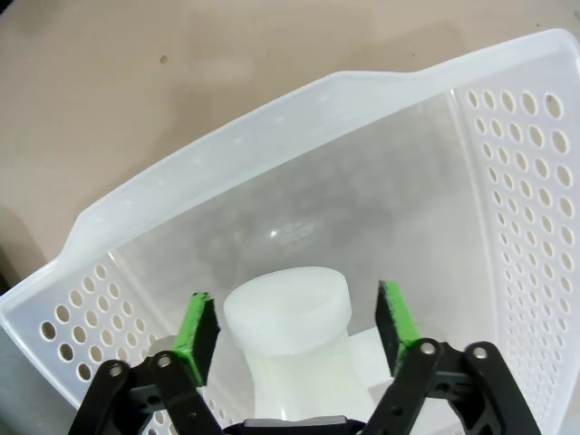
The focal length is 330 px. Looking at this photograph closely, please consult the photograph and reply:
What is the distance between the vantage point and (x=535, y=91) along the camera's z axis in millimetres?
78

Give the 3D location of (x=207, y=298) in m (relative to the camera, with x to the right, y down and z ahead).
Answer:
(-0.035, 0.030, 0.132)

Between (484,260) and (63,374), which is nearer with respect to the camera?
(63,374)

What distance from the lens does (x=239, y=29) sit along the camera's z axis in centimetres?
12.1

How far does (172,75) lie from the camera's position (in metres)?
0.127

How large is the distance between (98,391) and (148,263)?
0.291 ft

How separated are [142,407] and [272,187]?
10.4cm

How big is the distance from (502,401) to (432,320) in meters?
0.115

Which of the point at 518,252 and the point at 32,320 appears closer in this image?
the point at 32,320

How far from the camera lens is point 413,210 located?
0.152 meters

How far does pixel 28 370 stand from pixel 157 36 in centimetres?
27.1

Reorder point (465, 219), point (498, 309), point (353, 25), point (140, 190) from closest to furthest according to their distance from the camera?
point (140, 190), point (353, 25), point (465, 219), point (498, 309)

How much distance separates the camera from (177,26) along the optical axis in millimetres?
119

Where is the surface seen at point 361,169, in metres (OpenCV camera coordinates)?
(0.032, -0.025, 0.144)

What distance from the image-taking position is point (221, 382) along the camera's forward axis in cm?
19.1

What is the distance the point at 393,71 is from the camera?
0.422ft

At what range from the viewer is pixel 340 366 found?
12.8cm

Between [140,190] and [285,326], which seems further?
[285,326]

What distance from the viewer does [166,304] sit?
169 mm

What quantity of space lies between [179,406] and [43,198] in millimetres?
143

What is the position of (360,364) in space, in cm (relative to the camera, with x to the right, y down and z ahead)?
(4.2, 8.5, 18.6)

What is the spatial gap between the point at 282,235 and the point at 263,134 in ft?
0.303

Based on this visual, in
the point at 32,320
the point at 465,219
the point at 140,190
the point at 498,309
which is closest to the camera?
the point at 140,190
